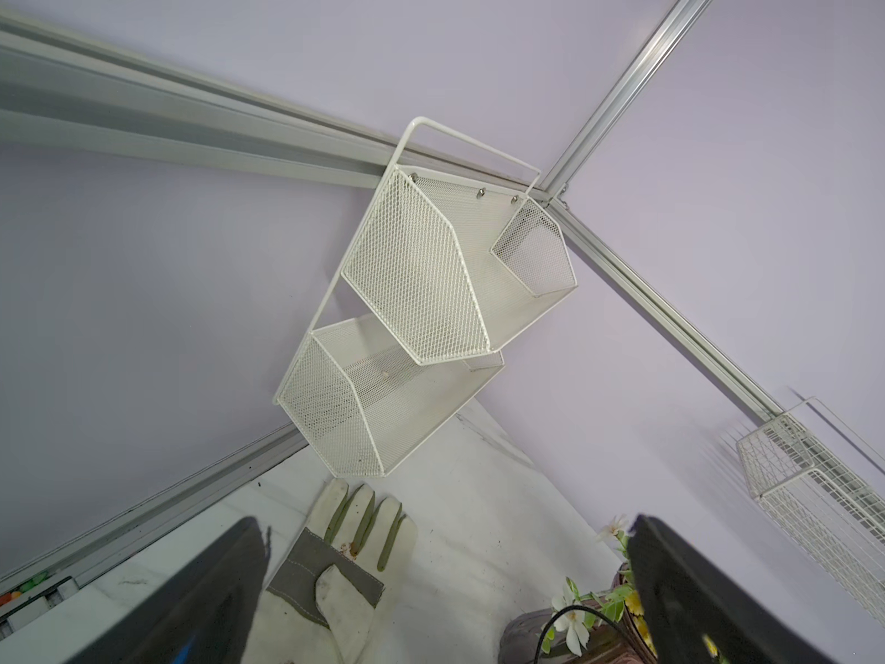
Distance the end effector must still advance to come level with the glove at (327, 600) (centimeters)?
18.1

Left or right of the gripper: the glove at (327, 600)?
left

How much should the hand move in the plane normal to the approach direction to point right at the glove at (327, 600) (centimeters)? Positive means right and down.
[-14.0, 35.4]

